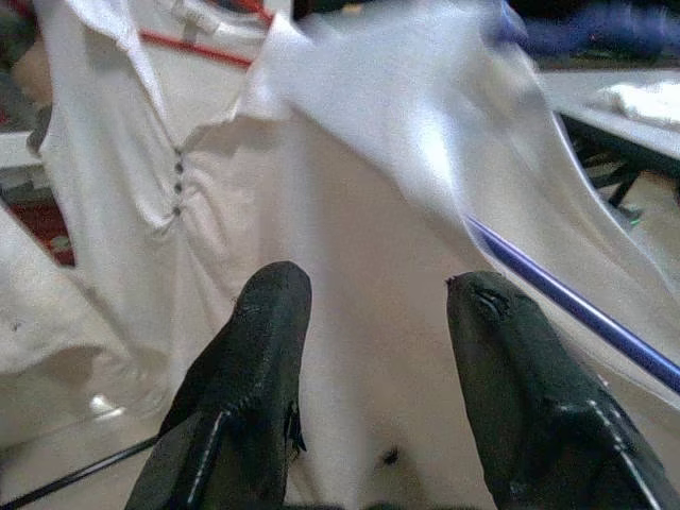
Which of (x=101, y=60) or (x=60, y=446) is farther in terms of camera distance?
(x=60, y=446)

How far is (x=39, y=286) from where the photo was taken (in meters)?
0.332

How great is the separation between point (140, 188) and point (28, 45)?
183mm

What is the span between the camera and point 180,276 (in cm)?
57.8

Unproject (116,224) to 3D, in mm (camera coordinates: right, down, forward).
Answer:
(-301, -42, 565)

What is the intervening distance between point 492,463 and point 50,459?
3.438ft

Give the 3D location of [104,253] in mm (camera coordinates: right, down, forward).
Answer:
(-335, -5, 597)

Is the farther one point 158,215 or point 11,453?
point 11,453

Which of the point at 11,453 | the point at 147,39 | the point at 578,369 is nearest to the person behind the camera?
the point at 578,369

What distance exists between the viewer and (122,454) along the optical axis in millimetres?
869

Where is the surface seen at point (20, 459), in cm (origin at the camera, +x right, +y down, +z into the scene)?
(-63.6, 39.5, 84.3)

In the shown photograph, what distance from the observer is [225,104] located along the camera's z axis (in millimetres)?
411

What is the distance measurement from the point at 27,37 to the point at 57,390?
77.9cm

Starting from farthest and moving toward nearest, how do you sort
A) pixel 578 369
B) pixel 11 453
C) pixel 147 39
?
pixel 11 453 > pixel 147 39 > pixel 578 369

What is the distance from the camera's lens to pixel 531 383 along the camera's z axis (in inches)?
2.48

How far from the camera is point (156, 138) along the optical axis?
459 millimetres

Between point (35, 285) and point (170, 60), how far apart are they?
0.232m

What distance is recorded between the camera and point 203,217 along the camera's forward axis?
19.62 inches

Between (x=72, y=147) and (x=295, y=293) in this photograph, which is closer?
(x=295, y=293)

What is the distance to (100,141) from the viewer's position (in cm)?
49.5

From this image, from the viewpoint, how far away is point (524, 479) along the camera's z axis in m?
0.066

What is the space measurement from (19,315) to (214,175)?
21.5cm

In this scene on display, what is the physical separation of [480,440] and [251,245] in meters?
0.424
